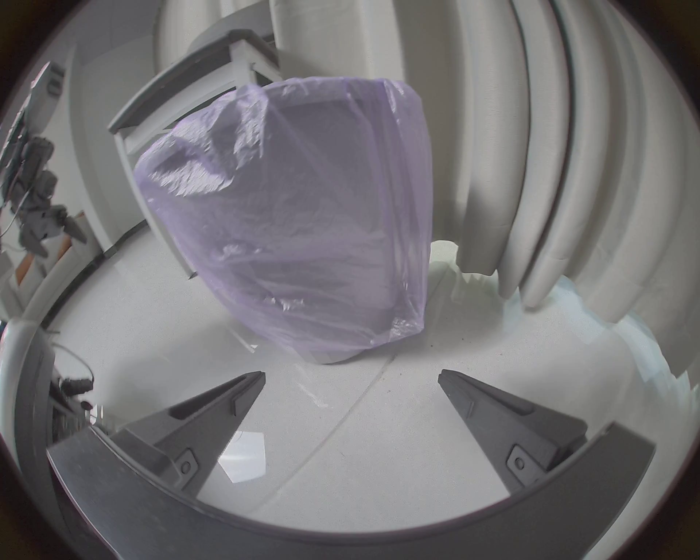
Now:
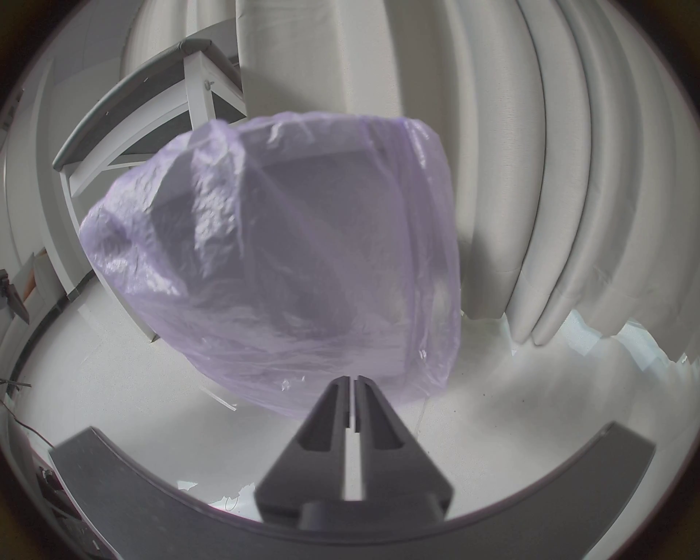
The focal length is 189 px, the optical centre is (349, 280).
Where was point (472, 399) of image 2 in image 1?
[451, 337]
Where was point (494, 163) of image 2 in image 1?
[482, 128]
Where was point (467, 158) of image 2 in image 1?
[468, 126]
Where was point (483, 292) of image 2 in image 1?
[474, 245]
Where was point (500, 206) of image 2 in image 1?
[486, 164]
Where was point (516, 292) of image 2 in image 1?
[505, 247]
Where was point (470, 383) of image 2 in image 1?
[452, 324]
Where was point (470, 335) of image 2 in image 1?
[463, 287]
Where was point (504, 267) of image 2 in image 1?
[492, 221]
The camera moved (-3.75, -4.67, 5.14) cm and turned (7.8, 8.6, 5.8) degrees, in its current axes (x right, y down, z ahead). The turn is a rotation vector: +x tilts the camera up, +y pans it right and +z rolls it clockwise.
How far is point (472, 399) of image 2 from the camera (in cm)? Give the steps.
Same point in image 1: (451, 337)
Lens distortion: too large to triangulate
Depth ≈ 17.1 cm
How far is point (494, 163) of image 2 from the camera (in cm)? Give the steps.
Same point in image 1: (482, 128)
Lens distortion: too large to triangulate
Depth ≈ 14.6 cm
